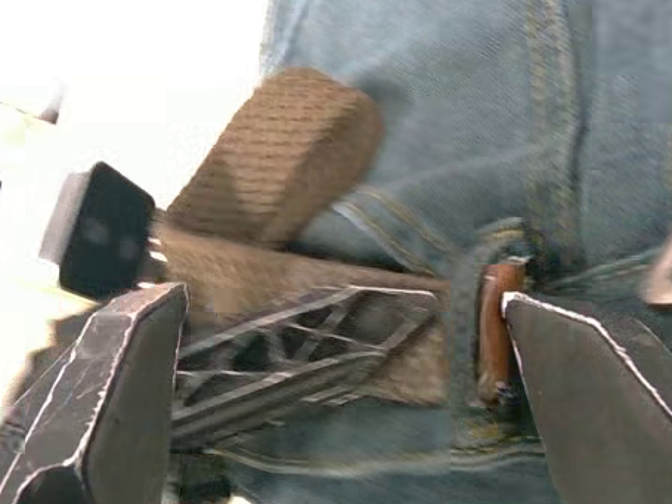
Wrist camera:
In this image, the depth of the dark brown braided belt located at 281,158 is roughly 18 cm.
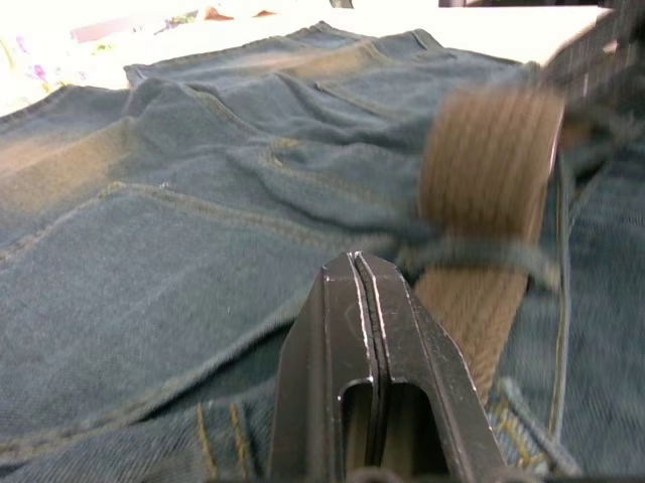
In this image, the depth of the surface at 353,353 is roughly 6 cm.
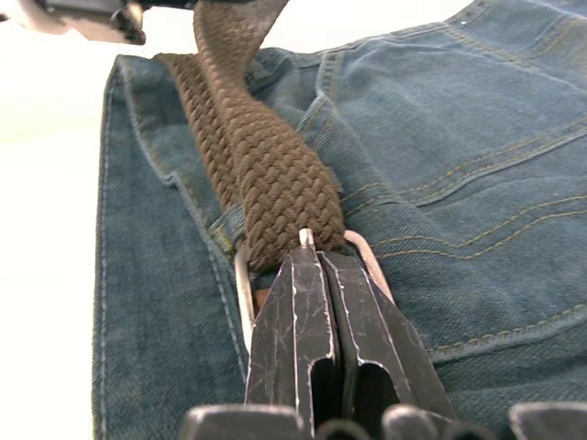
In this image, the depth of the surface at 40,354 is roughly 12 cm.
